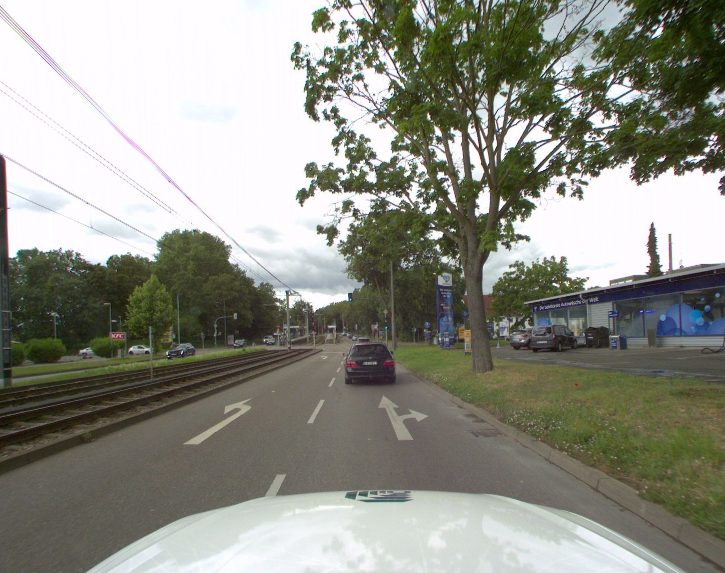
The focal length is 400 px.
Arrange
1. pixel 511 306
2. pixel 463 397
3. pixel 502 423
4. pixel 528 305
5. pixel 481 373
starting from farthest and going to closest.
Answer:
pixel 511 306 > pixel 528 305 > pixel 481 373 > pixel 463 397 > pixel 502 423

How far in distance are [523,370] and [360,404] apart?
17.3 feet

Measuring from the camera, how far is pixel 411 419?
7.53m

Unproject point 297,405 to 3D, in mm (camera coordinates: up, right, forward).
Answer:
(-2822, -1578, 9506)

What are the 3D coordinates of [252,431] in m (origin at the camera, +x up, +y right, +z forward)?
(-2.45, -1.89, 6.74)

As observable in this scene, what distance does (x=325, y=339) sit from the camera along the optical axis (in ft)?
247

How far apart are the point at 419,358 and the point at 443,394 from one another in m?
11.8

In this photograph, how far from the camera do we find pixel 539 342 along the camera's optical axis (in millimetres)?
26051

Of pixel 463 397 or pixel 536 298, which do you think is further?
pixel 536 298

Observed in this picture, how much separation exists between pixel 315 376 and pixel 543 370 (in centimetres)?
939

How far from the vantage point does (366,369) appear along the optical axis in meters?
12.8

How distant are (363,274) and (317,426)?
3586 centimetres

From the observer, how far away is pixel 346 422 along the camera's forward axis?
24.1 ft

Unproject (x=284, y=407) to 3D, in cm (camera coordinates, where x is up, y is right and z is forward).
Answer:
(-274, -180, 909)

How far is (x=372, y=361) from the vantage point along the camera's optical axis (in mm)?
12850

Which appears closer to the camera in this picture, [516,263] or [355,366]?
[355,366]

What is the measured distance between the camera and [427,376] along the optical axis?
13.9 metres

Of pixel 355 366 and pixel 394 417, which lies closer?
pixel 394 417

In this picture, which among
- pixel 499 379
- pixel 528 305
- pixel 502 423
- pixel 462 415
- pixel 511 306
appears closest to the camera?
pixel 502 423

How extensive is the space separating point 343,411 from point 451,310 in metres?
33.7

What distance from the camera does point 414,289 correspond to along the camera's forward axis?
1613 inches

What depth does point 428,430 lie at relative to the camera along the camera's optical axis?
6495 mm

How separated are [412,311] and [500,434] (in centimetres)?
4028
